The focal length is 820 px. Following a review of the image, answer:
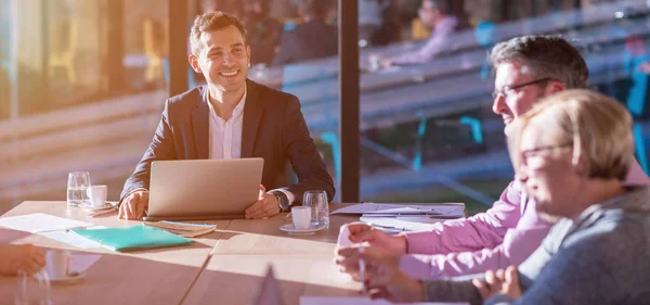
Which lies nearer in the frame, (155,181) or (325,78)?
(155,181)

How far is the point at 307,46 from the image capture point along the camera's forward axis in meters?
5.80

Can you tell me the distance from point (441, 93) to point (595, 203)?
5.22 m

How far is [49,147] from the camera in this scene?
6480mm

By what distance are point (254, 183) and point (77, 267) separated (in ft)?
2.93

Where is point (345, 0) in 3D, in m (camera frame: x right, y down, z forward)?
(0.12, -0.89, 4.85)

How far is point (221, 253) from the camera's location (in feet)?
7.84

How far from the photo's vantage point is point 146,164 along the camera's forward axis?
11.5 ft

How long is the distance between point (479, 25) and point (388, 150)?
125 cm

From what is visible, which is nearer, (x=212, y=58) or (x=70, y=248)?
(x=70, y=248)

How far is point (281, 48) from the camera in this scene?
570 cm

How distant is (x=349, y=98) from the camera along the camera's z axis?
4.92m

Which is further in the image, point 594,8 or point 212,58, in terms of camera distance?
point 594,8

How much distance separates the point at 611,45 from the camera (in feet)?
21.9

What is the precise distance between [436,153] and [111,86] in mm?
2657

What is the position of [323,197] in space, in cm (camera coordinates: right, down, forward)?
(-1, 15, 279)

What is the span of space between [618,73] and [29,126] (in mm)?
4687

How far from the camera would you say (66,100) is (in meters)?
6.29

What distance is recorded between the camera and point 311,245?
249 cm

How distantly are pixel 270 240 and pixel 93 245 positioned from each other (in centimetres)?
54

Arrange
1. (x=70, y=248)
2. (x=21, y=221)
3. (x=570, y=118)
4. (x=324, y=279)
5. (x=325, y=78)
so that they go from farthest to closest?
(x=325, y=78), (x=21, y=221), (x=70, y=248), (x=324, y=279), (x=570, y=118)

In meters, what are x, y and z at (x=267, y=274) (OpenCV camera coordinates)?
(-0.11, 0.24, 1.61)

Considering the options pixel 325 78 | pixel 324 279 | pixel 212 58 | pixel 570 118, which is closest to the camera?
pixel 570 118
